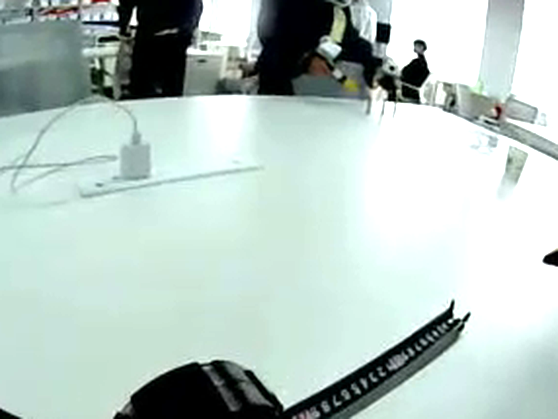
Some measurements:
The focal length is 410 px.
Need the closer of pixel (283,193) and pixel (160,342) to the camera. pixel (160,342)
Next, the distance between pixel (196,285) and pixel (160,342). 3.2 inches
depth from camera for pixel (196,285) 14.4 inches
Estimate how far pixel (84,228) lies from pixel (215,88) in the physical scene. 125.8 inches
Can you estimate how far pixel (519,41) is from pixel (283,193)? 224.1 inches
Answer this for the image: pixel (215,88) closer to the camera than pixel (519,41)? yes
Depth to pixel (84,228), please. 16.8 inches
